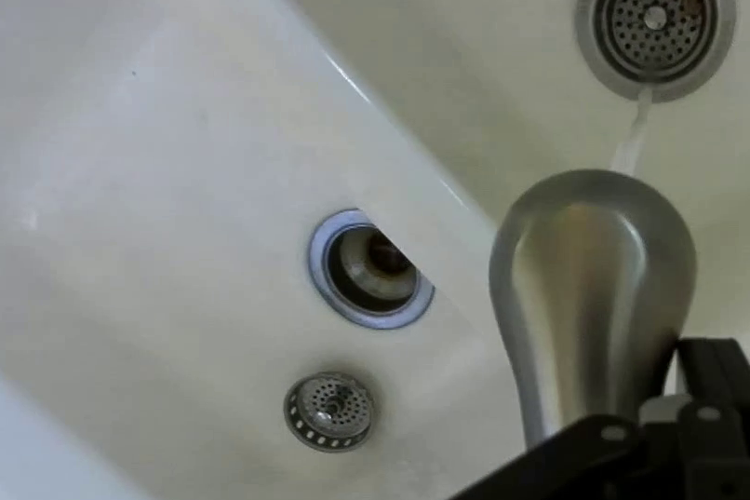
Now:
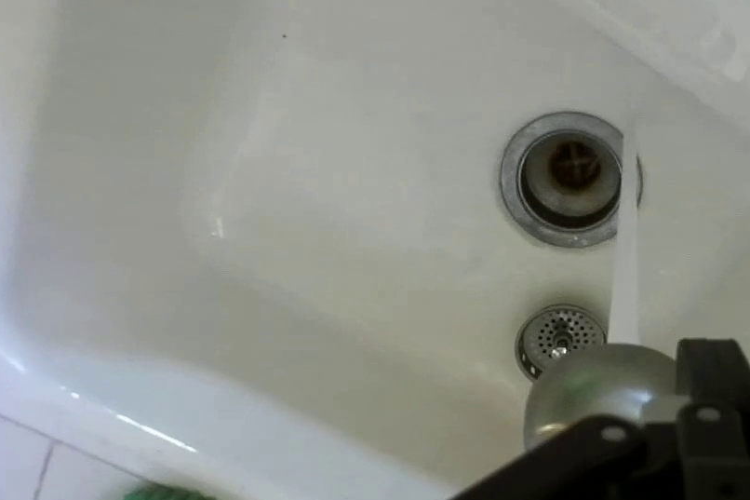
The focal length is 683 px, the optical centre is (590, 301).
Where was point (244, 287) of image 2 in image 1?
[42, 275]
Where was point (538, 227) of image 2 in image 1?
[334, 299]
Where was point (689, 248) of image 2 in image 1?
[464, 357]
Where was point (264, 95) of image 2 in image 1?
[106, 117]
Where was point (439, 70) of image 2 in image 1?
[271, 145]
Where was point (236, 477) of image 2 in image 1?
out of view
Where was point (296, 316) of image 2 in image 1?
[86, 315]
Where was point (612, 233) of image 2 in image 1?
[399, 322]
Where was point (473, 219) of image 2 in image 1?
[277, 276]
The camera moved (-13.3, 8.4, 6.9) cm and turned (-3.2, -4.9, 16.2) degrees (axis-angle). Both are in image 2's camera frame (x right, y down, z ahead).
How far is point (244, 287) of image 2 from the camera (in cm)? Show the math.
Same point in image 1: (42, 275)
Lens distortion: small
Without the rotation = (42, 275) rotated by (3.2, 4.9, -16.2) degrees = (141, 377)
Disparity in x = 141 - 244 = -103 px
Pixels from centre = 141 - 590 = -449 px
Depth = (focal length * move right - pixels from centre * move ahead) / disparity = (683 * (-13.3) - (-449) * 6.9) / (-103) = (-9083.9 - (-3098.1)) / (-103) = -5985.8 / (-103) = 58.1 cm
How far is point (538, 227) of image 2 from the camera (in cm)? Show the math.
Same point in image 1: (334, 299)
Lens distortion: small
Without the rotation = (334, 299) rotated by (3.2, 4.9, -16.2) degrees = (402, 323)
Disparity in x = 402 - 538 = -136 px
Pixels from centre = 402 - 590 = -188 px
Depth = (focal length * move right - pixels from centre * move ahead) / disparity = (683 * (-13.3) - (-188) * 6.9) / (-136) = (-9083.9 - (-1297.2)) / (-136) = -7786.7 / (-136) = 57.3 cm
